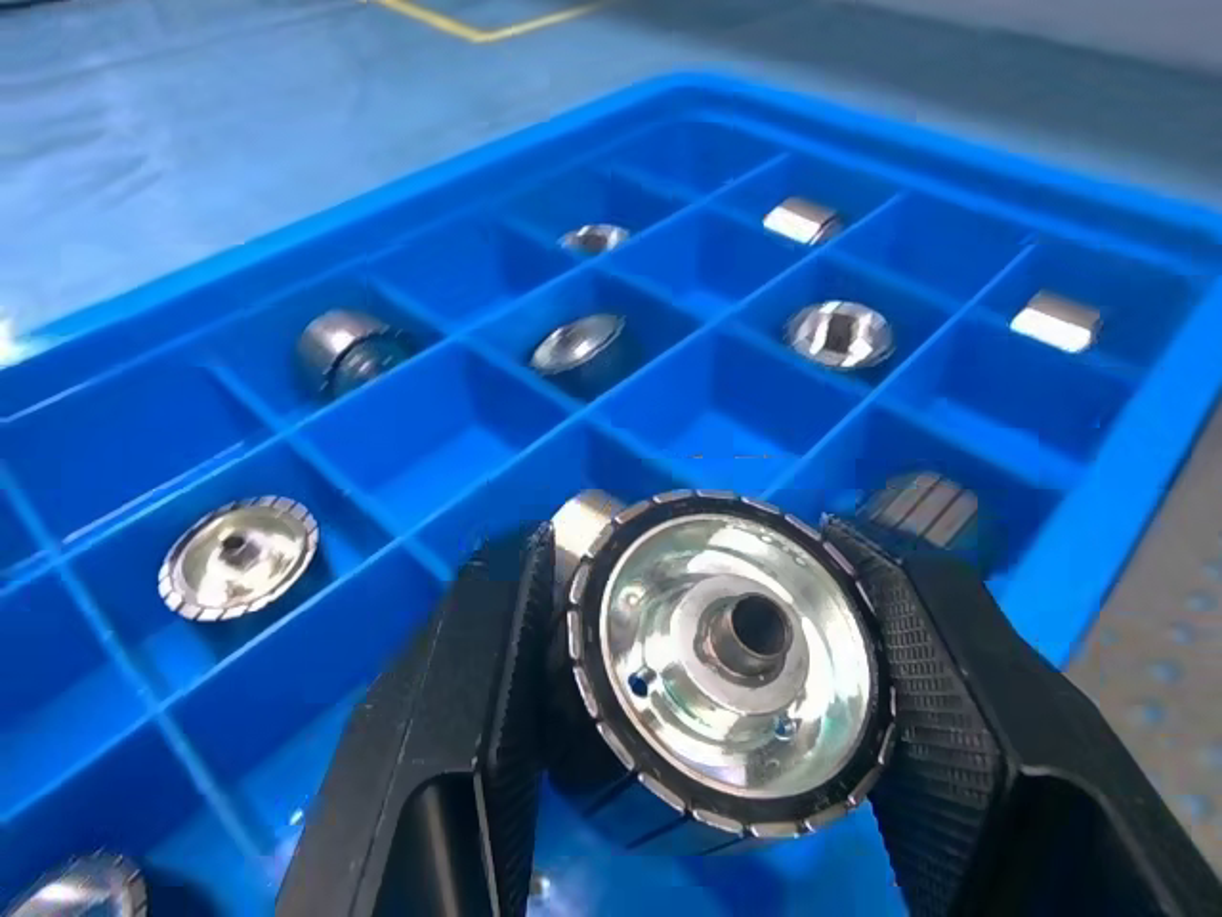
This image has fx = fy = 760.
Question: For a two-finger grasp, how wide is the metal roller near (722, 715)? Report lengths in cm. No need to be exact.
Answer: Something like 3 centimetres.

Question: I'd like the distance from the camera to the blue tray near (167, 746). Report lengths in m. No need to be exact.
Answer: Around 0.14 metres.

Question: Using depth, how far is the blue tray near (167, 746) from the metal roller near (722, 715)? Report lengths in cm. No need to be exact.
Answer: Looks like 12 centimetres.

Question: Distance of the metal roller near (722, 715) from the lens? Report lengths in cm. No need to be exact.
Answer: Its depth is about 7 centimetres.

